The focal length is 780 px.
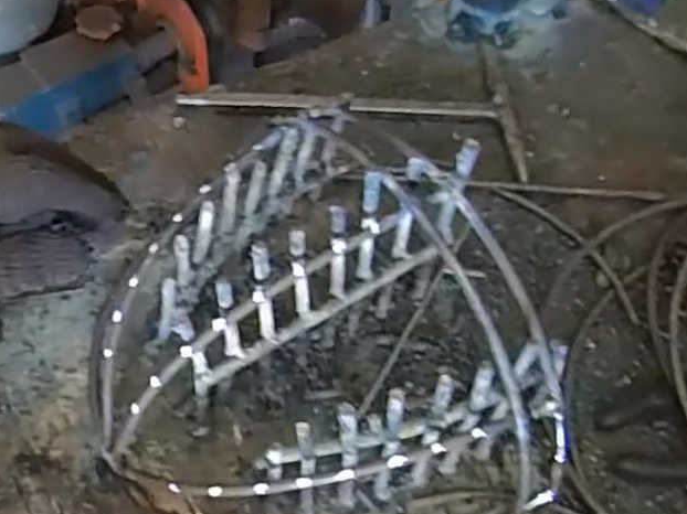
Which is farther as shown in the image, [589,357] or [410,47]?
[410,47]

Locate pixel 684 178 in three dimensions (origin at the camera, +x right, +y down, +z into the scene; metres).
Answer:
(0.219, -0.051, 0.503)

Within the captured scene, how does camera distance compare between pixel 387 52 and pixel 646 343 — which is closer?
pixel 646 343

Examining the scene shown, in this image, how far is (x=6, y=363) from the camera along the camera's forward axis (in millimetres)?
400

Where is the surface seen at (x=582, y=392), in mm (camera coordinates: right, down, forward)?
(130, 74, 422)

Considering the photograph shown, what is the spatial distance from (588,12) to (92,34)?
83.4 cm

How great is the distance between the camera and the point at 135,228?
0.45m

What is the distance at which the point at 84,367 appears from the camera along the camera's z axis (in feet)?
1.33

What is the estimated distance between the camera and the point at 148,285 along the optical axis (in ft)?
1.43

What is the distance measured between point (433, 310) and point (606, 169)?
16.1 cm

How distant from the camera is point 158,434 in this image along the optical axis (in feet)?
1.28

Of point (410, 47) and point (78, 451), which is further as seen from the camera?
point (410, 47)

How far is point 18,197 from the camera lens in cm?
38.3

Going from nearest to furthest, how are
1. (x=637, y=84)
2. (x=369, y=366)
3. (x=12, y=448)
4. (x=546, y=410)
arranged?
1. (x=546, y=410)
2. (x=12, y=448)
3. (x=369, y=366)
4. (x=637, y=84)

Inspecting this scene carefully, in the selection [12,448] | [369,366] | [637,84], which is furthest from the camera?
[637,84]

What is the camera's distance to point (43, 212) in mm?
394

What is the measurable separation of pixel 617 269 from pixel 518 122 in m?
0.12

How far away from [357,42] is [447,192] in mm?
234

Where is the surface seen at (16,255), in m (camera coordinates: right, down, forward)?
(-0.160, -0.001, 0.381)

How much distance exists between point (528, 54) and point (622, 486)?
308 millimetres

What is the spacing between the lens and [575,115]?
533mm

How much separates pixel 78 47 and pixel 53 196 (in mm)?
889

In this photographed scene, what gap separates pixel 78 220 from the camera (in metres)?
0.41
